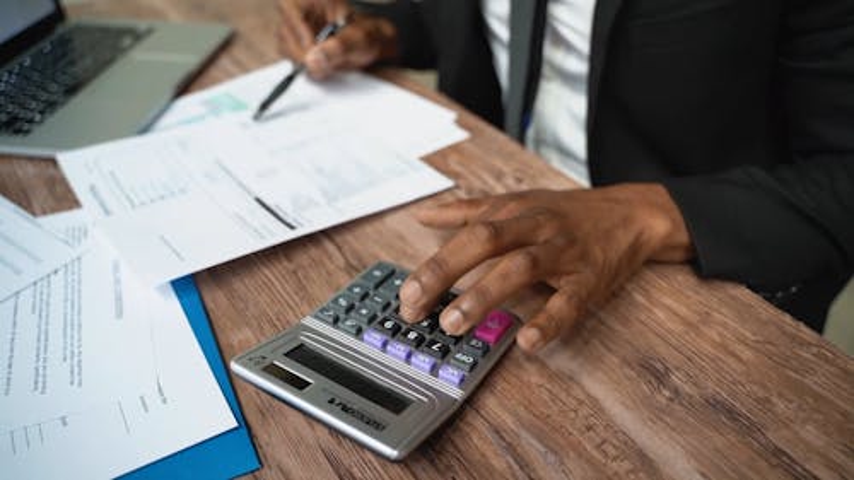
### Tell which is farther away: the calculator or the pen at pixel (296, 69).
the pen

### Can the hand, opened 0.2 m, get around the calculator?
yes

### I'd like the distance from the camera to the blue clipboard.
0.431 m

